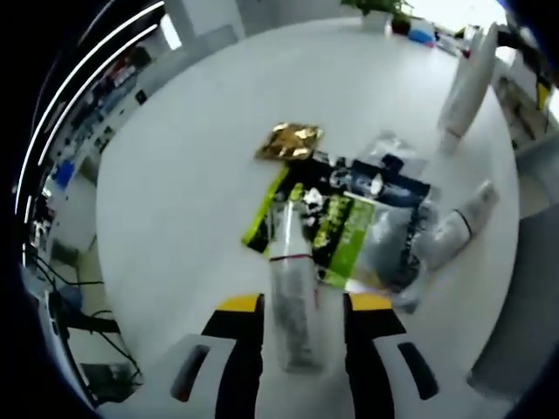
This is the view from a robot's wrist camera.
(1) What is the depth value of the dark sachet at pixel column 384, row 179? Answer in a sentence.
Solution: The camera sees the dark sachet at pixel column 384, row 179 at a depth of 6 inches.
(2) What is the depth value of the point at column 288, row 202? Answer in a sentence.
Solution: The camera sees the point at column 288, row 202 at a depth of 6 inches.
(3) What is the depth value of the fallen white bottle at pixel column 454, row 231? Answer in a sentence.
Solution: The camera sees the fallen white bottle at pixel column 454, row 231 at a depth of 4 inches.
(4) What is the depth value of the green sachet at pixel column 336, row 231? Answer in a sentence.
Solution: The camera sees the green sachet at pixel column 336, row 231 at a depth of 6 inches.
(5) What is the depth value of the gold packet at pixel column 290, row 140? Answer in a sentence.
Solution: The camera sees the gold packet at pixel column 290, row 140 at a depth of 8 inches.
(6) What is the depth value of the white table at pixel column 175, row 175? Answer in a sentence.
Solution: The camera sees the white table at pixel column 175, row 175 at a depth of 8 inches.
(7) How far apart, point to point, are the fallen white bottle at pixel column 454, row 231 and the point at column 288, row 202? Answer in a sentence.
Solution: The straight-line distance between the fallen white bottle at pixel column 454, row 231 and the point at column 288, row 202 is 5 inches.
